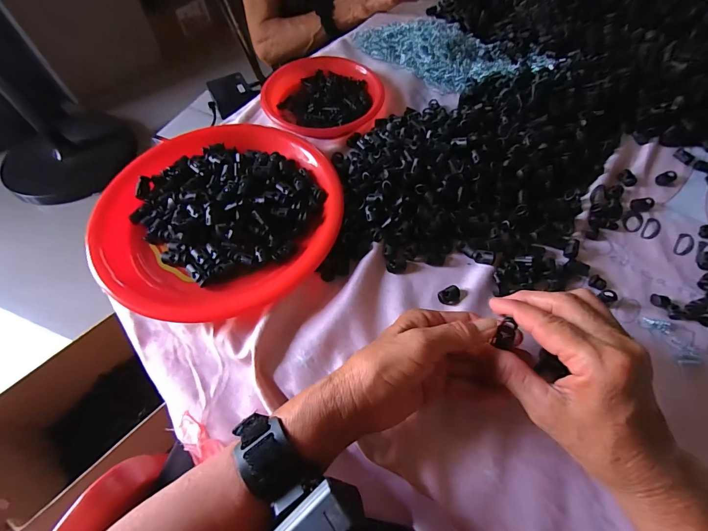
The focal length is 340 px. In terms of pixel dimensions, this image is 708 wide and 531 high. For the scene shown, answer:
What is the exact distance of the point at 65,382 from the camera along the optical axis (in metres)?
0.674

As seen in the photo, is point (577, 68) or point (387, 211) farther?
point (577, 68)

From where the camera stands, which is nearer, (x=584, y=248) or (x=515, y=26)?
(x=584, y=248)

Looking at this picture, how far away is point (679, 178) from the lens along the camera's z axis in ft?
1.319

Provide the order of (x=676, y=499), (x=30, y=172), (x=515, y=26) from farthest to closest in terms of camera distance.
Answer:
(x=30, y=172), (x=515, y=26), (x=676, y=499)

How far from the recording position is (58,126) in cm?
105.4

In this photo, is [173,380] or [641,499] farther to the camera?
[173,380]

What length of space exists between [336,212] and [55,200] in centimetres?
117.6

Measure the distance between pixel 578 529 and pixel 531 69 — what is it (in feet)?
1.652

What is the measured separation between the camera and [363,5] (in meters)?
0.608

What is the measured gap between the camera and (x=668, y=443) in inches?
8.24

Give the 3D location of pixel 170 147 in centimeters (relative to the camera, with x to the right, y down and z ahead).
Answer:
(-22.3, -14.3, 41.7)

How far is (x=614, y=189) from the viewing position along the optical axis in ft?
1.280

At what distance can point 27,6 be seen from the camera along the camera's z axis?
1017 millimetres

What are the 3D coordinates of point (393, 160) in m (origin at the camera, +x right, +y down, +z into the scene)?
(0.045, -0.120, 0.394)

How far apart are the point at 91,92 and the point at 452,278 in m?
1.553

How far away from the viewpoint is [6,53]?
0.927 meters

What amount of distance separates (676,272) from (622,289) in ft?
0.210

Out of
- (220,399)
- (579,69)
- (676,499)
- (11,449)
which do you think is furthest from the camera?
(11,449)

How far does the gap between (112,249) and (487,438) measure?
0.393 meters

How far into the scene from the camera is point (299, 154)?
423mm

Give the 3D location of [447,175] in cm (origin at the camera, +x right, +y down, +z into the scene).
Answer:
(10.3, -9.9, 37.8)

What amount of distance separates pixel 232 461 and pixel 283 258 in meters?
0.189
